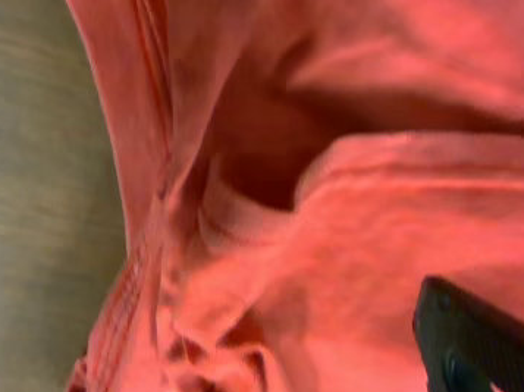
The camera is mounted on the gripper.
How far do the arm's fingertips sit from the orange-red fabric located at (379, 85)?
8.2 cm

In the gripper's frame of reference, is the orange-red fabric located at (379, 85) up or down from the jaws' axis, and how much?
up by 2.6 cm

